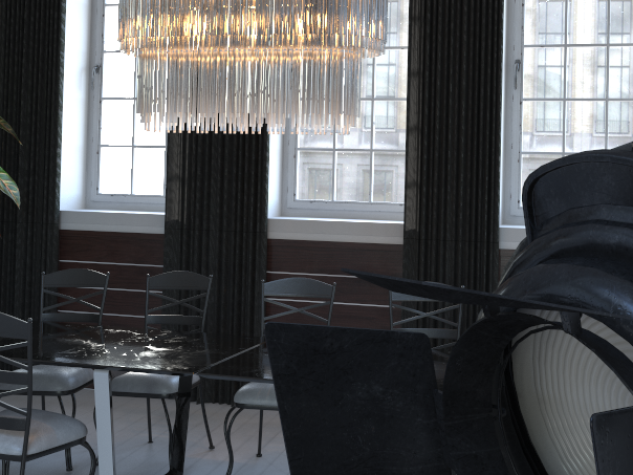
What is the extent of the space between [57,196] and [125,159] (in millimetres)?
567

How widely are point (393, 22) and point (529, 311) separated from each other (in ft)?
18.5

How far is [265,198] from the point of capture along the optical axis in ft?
19.8

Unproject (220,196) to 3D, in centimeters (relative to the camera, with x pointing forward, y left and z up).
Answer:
(616, 62, 27)

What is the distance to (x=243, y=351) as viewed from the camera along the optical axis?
14.1ft

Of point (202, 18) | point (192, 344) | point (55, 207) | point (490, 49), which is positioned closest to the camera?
point (202, 18)

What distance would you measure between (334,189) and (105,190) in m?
1.77

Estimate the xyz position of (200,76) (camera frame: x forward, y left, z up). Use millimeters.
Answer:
(4072, 506, 707)

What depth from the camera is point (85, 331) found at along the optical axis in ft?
15.7

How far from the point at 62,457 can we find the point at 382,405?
4.73 m

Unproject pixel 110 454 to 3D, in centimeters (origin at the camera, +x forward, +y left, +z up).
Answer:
(408, 86, -90)

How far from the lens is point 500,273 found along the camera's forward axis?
18.4 feet

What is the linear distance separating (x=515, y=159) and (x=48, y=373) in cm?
303

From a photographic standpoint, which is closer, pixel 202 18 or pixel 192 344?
pixel 202 18

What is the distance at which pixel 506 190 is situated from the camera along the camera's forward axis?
233 inches

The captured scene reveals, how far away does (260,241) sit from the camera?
19.9ft

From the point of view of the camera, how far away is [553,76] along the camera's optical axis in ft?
19.0

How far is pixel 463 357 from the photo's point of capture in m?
0.64

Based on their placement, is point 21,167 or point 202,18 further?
point 21,167

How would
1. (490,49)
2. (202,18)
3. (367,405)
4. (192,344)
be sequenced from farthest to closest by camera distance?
(490,49) > (192,344) > (202,18) > (367,405)

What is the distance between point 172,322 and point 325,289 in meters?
0.89

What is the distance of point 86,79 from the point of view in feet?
22.6

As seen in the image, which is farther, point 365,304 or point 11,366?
point 11,366
